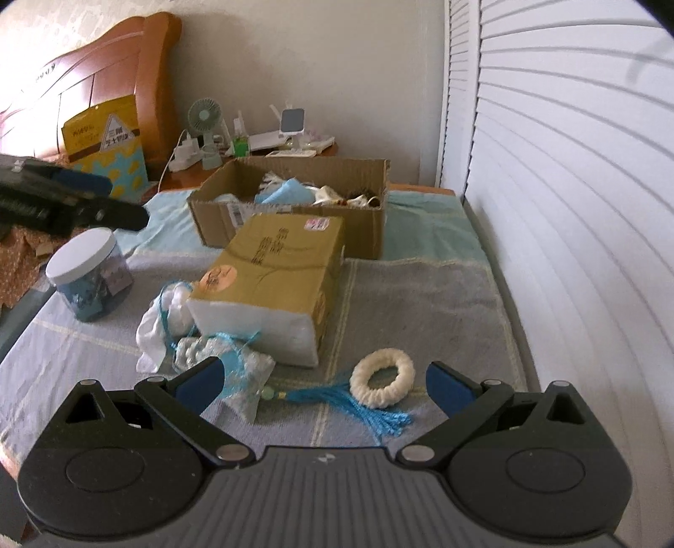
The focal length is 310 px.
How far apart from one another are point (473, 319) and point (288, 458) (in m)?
0.239

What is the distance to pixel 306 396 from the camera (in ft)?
0.686

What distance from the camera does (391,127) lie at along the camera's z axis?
0.892 metres

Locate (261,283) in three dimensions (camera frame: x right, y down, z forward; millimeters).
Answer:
(-46, -4, 218)

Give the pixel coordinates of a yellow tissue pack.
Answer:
(274, 287)

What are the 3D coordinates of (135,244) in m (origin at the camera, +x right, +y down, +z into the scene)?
(-0.288, -0.066, 0.404)

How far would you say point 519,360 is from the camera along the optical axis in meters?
0.223

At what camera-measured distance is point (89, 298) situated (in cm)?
27.7

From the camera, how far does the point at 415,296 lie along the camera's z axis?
276mm

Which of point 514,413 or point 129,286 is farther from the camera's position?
point 129,286

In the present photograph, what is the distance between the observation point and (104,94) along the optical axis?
0.749 metres

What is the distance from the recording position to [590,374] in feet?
0.466

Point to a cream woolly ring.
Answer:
(382,380)

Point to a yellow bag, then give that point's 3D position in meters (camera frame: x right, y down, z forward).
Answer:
[103, 146], at (-0.659, -0.420, 0.681)

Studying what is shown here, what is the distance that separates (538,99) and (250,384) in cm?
34.4

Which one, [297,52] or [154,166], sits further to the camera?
[154,166]

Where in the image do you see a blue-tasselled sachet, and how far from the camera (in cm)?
(249,380), 19.7 cm

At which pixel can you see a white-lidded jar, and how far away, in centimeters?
(91, 274), 26.8 centimeters

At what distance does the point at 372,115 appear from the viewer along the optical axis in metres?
0.880

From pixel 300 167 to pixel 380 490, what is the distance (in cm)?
42.4

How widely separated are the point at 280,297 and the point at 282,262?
0.037m

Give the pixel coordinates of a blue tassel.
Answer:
(371,407)

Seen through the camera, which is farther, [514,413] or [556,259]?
[556,259]
